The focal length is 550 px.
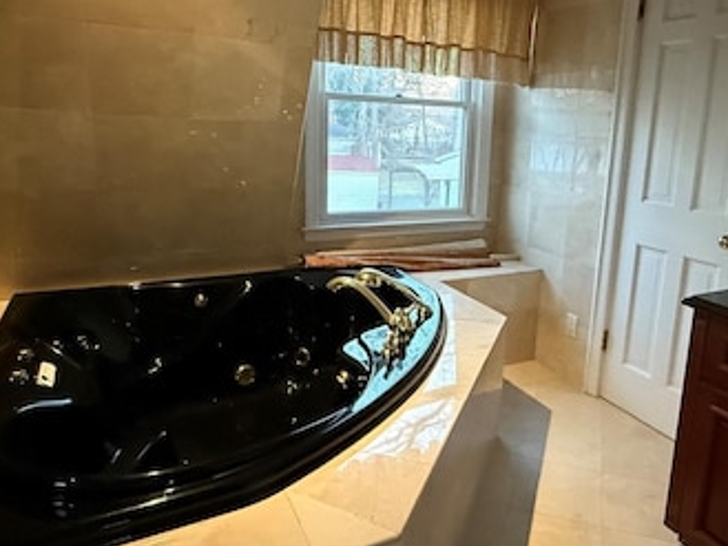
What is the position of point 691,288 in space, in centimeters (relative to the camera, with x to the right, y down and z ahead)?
(130, 6, 201)

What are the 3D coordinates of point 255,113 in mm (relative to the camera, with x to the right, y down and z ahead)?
(-365, -574, 2003)

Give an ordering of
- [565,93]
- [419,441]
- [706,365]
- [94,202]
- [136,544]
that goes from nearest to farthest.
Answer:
[136,544] < [419,441] < [706,365] < [94,202] < [565,93]

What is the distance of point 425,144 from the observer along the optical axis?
2.85 m

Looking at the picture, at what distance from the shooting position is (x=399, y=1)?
2.37 metres

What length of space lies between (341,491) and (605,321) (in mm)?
1794

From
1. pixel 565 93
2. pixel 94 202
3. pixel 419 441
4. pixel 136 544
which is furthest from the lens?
pixel 565 93

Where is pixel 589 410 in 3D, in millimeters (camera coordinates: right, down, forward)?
(1040, 617, 2428)

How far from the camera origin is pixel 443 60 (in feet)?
8.26

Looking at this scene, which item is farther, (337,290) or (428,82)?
(428,82)

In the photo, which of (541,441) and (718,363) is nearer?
(718,363)

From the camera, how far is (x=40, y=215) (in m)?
1.99

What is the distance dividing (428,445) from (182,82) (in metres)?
1.40

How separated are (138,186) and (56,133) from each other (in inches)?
11.0

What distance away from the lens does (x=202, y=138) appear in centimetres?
200

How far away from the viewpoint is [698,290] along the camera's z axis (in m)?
1.99

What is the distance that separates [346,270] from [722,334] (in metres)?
1.36

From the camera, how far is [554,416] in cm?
238

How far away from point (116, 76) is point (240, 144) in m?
0.43

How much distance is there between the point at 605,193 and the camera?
233cm

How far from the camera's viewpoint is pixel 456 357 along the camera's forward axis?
161 centimetres

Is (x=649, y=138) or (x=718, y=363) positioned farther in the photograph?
(x=649, y=138)

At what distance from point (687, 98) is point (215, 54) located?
1.73m
